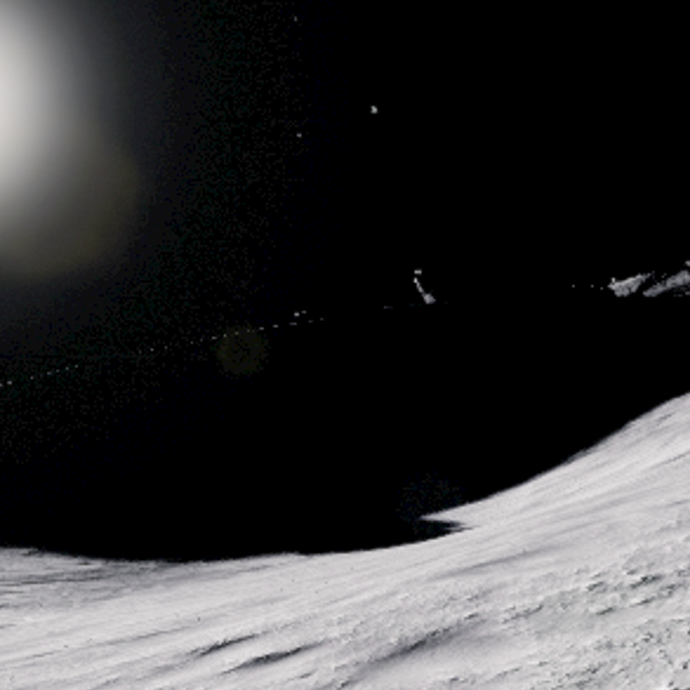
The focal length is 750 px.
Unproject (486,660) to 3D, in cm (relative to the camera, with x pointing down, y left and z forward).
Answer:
(152, -67, 346)

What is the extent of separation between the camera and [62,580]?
2685 centimetres

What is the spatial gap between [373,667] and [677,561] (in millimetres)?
2114

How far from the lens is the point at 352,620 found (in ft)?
17.6

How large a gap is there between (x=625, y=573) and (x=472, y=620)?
41.8 inches

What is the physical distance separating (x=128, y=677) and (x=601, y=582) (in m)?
3.41

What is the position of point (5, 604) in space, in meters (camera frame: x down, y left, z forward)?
(8.04, 10.36, 21.96)

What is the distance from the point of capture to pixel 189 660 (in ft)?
17.6

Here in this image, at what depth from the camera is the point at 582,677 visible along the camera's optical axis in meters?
2.89

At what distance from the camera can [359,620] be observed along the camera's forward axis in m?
5.30

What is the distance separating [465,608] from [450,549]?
5.79 m

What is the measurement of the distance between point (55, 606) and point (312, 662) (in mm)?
18902

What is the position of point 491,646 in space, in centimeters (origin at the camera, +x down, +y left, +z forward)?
(155, -74, 370)

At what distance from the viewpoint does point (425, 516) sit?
29878 millimetres

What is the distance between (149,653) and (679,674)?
5.10 meters

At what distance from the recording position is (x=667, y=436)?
29.7 m

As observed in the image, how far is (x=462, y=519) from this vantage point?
1038 inches

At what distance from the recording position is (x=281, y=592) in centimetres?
1055
